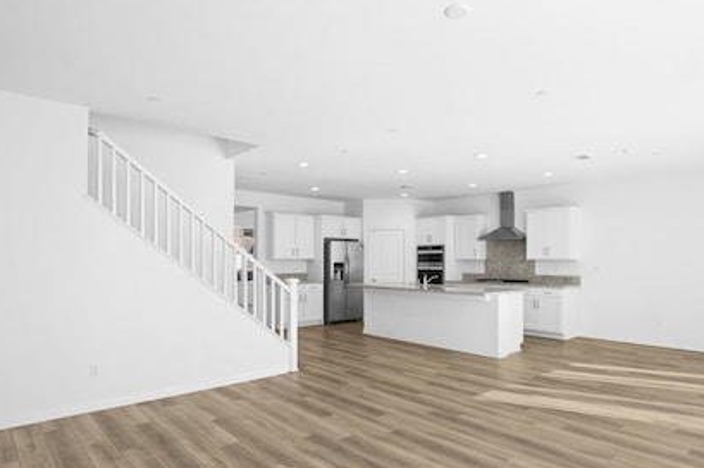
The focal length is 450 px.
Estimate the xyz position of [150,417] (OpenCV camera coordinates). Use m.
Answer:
(-1.75, 1.61, 3.89)

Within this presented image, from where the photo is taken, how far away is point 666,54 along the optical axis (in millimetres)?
3079

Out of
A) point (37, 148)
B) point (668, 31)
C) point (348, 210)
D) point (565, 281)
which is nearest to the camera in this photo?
point (668, 31)

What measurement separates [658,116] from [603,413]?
2899 millimetres

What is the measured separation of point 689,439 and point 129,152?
5995 mm

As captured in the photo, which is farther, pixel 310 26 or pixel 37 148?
pixel 37 148

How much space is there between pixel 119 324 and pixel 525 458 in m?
3.73

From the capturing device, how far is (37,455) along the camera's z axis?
124 inches

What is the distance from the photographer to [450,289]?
21.7 feet

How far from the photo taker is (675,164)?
21.1 ft

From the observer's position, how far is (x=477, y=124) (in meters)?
4.73

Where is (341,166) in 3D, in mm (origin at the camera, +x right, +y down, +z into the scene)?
(-132, -970, 6795)

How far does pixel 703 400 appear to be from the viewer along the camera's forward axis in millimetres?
4143

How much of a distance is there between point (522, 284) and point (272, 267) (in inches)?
200

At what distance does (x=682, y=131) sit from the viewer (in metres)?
4.83

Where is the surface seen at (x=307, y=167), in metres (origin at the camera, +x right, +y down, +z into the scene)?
(-0.65, -0.96, 6.95)

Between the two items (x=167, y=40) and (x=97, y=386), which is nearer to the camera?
(x=167, y=40)

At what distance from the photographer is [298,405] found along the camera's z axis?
4164 mm

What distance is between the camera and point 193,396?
449 cm

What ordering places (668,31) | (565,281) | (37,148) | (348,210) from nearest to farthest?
(668,31), (37,148), (565,281), (348,210)

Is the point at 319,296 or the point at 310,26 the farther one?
the point at 319,296

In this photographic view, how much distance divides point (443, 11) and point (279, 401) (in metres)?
3.52

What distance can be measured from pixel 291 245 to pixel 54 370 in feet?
18.5
